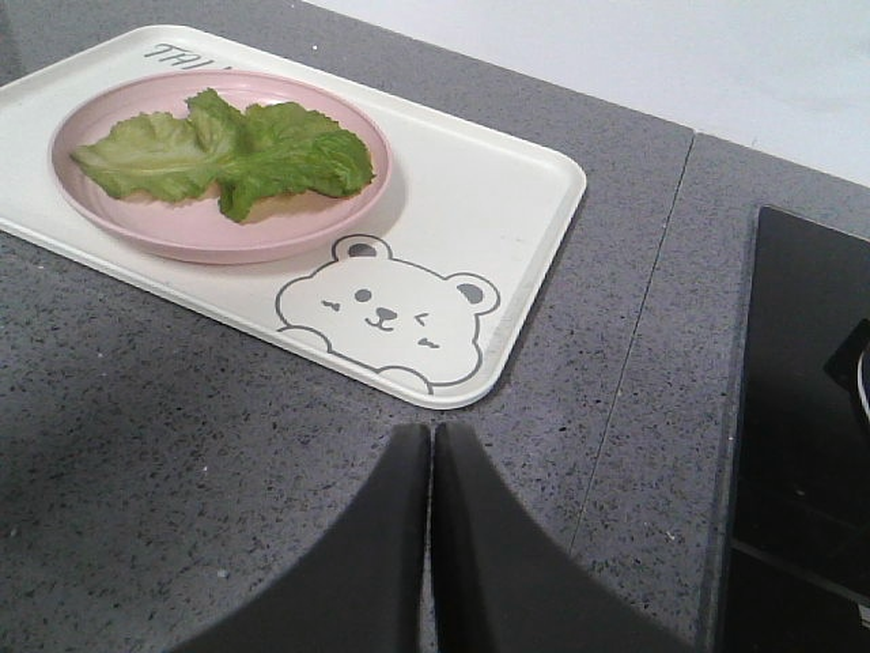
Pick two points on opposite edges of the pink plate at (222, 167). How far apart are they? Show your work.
True size ≈ 19.1 cm
Edges: (53, 167), (390, 167)
Apparent size = 390 − 53 = 337 px
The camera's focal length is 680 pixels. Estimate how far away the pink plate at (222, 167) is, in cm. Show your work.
Distance = focal length × true size ÷ apparent size = 680 × 19.1 ÷ 337 = 38.5 cm
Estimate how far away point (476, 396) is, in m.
0.33
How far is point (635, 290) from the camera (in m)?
0.42
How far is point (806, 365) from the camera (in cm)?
38.8
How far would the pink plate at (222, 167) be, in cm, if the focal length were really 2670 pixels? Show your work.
Distance = focal length × true size ÷ apparent size = 2670 × 19.1 ÷ 337 = 151.3 cm
